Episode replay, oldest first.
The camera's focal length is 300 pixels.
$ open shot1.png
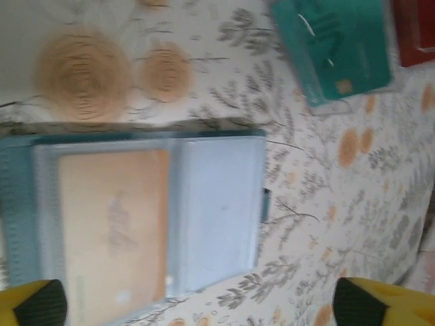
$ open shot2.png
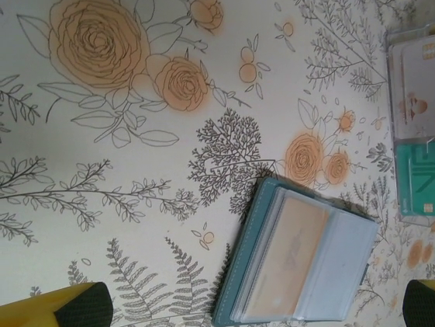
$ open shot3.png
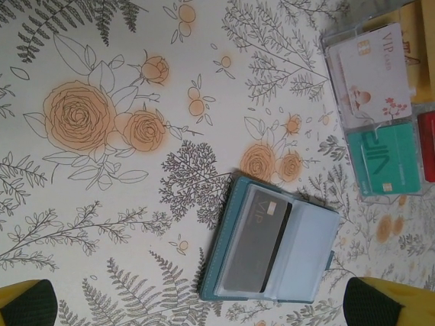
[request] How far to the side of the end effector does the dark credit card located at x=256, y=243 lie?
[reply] right by 0.051 m
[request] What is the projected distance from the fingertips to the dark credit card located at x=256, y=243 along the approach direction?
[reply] 0.136 m
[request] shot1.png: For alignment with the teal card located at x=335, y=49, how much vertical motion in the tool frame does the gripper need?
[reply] up by 0.066 m
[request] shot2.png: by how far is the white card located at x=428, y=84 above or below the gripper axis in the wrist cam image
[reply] up by 0.037 m
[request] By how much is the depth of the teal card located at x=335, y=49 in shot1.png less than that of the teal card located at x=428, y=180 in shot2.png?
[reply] 0.107 m
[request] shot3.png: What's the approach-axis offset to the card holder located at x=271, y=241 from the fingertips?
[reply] 0.145 m
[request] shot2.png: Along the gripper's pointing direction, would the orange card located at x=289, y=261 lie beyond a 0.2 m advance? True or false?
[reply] false
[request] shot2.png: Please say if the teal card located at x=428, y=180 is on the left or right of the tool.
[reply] right
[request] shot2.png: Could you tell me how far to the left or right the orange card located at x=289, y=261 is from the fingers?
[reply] right by 0.026 m
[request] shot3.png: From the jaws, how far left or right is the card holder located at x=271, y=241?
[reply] right by 0.067 m
